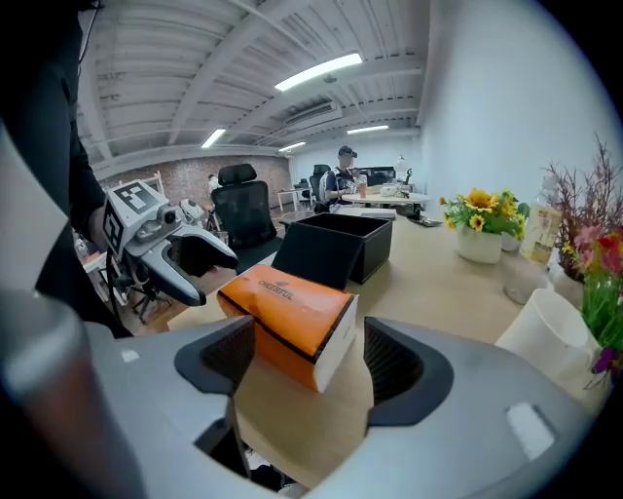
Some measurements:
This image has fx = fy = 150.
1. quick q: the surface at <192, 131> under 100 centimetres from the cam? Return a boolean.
false
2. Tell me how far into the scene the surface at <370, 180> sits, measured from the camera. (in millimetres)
4899 millimetres
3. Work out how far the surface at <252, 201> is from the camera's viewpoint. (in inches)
50.4 inches
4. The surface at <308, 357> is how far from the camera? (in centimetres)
8.6 centimetres
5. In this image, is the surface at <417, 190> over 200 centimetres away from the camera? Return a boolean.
true
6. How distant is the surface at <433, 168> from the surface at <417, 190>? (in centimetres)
182.2 centimetres
